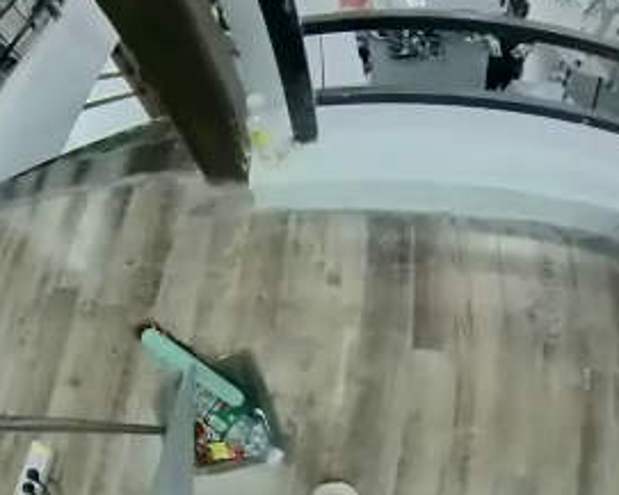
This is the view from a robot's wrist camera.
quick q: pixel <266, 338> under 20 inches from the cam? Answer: no
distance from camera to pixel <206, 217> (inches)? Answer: approximately 40.0 inches
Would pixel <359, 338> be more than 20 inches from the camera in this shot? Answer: yes
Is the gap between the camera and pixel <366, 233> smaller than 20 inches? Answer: no
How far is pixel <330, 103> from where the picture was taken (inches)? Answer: approximately 34.6 inches
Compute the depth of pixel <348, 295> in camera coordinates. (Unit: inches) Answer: approximately 33.8 inches
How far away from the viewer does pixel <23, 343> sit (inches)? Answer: approximately 33.3 inches
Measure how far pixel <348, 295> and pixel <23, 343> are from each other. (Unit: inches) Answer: approximately 40.4 inches
